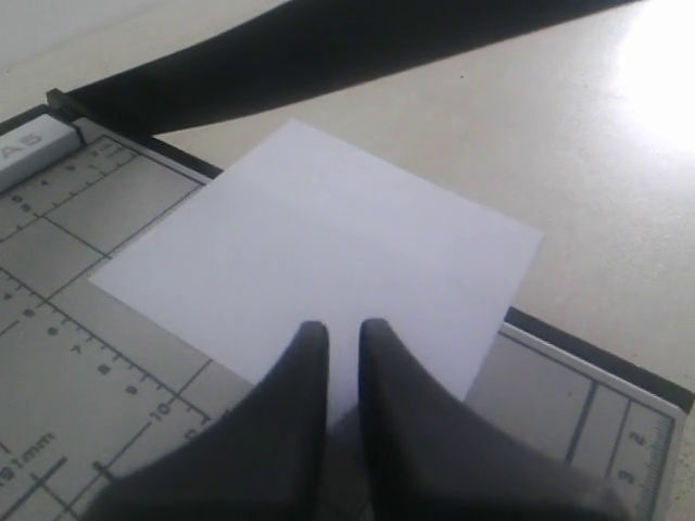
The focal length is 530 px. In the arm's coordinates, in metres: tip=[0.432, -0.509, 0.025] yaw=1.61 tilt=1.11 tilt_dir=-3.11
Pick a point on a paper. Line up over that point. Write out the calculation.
Paper: at (327, 240)
Going straight down, the gripper lands at: (346, 467)
Gap right in the picture ≈ -0.007 m
Gap up in the picture ≈ 0.067 m
Picture right, in the arm's axes = (cos(yaw), sin(yaw)) = (cos(1.61), sin(1.61)) = (-0.039, 0.999)
Picture up, in the arm's axes = (-sin(yaw), cos(yaw)) = (-0.999, -0.039)
Move = gap right × picture right + gap up × picture up = -0.007 × (-0.039, 0.999) + 0.067 × (-0.999, -0.039) = (-0.067, -0.010) m
New position = tip + move = (0.432, -0.509) + (-0.067, -0.010) = (0.365, -0.519) m
Length of the move = √((-0.067)² + (-0.010)²) = 0.068 m
Already lined up (within 0.02 m)? 0.068 ≥ 0.02, so no
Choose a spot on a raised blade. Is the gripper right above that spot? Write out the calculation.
Raised blade: at (327, 55)
Going straight down, the gripper lands at: (346, 467)
Gap right in the picture ≈ -0.006 m
Gap up in the picture ≈ 0.065 m
Picture right, in the arm's axes = (cos(yaw), sin(yaw)) = (cos(1.61), sin(1.61)) = (-0.039, 0.999)
Picture up, in the arm's axes = (-sin(yaw), cos(yaw)) = (-0.999, -0.039)
Move = gap right × picture right + gap up × picture up = -0.006 × (-0.039, 0.999) + 0.065 × (-0.999, -0.039) = (-0.065, -0.009) m
New position = tip + move = (0.432, -0.509) + (-0.065, -0.009) = (0.367, -0.518) m
Length of the move = √((-0.065)² + (-0.009)²) = 0.066 m
Lined up (within 0.02 m)? 0.066 ≥ 0.02, so no
